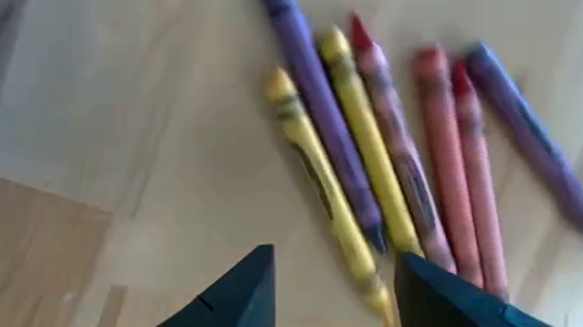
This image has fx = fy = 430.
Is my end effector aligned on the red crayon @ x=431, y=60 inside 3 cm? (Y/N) N.
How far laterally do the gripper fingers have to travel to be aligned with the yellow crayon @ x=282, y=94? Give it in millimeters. 17 mm to the left, approximately.
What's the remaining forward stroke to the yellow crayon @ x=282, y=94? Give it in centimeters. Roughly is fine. About 3 cm, forward only.
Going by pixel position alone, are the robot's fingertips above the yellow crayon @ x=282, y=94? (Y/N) N.
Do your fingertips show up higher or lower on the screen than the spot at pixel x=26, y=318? The fingertips are higher in the image.
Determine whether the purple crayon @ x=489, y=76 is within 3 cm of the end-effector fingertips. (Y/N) N.
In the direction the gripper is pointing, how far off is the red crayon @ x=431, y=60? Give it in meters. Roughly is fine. 0.04 m.
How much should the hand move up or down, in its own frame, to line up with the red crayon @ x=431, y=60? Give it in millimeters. You'd move 48 mm up.
